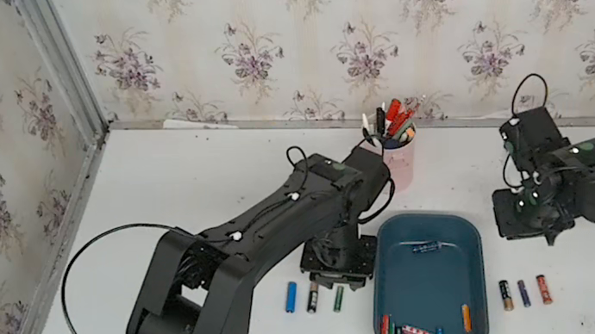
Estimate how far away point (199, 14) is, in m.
1.093
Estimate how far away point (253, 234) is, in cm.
59.5
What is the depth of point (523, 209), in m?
0.804
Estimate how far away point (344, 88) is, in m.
1.210
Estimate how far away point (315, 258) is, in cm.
87.1
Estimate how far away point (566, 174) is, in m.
0.666
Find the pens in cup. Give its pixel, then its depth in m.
(392, 127), 1.086 m
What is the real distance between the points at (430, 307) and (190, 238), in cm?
49.0
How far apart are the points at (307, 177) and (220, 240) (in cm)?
14.0
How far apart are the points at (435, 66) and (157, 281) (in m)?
0.757
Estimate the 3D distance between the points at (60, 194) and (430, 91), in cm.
71.2
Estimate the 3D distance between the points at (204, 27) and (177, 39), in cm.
5.6
